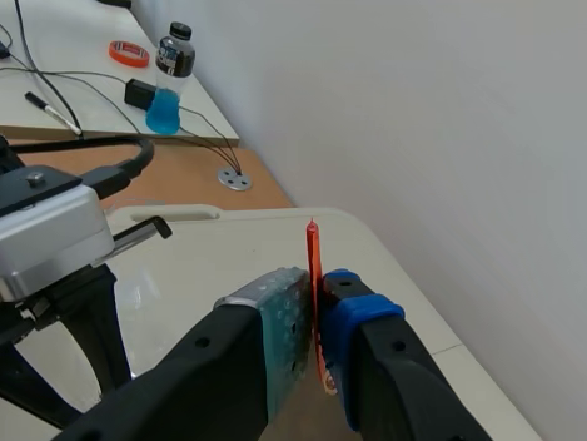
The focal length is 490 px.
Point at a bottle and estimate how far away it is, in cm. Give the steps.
Pixel: (175, 58)
Endpoints: (160, 133), (182, 24)
Size in the image = √((182 − 160)² + (133 − 24)²) = 111 px
Real size ≈ 22.7 cm
Distance = focal length × real size / size in the image = 490 × 22.7 / 111 = 100.2 cm
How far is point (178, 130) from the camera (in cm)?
107.2
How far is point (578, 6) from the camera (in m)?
0.599
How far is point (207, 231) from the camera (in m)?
0.574
